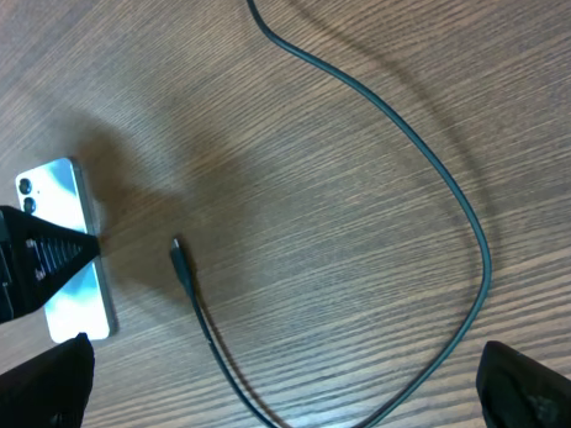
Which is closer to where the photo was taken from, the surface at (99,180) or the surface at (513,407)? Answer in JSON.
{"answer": "surface at (513,407)"}
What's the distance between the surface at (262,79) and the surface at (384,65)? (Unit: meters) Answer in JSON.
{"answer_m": 0.074}
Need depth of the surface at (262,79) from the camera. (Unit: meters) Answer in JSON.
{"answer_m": 0.244}
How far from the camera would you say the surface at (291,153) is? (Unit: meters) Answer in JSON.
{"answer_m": 0.240}
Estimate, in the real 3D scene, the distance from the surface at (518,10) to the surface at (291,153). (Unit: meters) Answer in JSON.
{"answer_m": 0.134}
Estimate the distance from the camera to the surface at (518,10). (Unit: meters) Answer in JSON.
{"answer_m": 0.187}
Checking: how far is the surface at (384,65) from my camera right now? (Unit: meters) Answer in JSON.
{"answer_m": 0.214}
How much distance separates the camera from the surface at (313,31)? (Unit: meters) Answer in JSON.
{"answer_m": 0.228}
